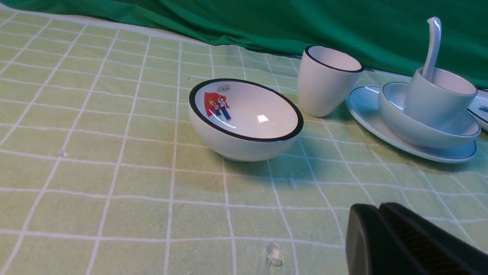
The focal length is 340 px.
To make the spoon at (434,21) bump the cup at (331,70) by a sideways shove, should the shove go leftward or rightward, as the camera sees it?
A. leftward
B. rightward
A
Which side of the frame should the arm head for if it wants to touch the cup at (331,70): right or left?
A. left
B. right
B
